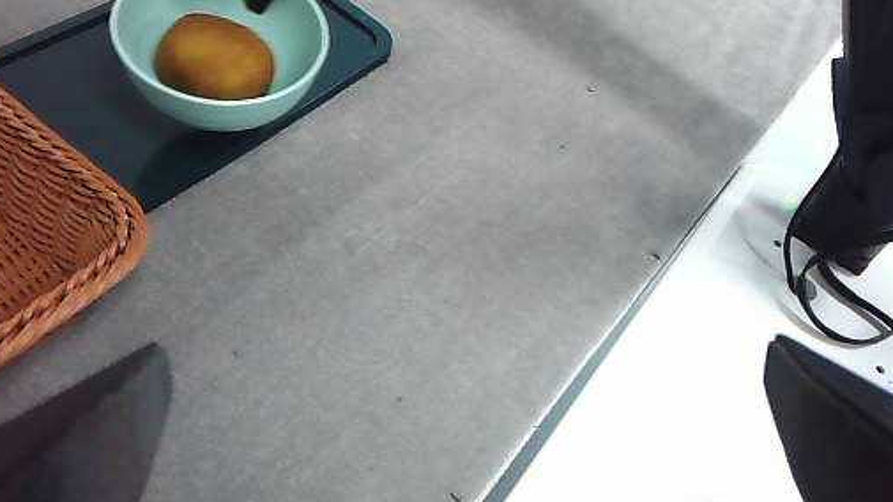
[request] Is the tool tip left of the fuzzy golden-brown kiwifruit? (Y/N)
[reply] N
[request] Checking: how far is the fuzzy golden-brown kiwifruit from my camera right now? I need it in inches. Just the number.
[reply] 20.0
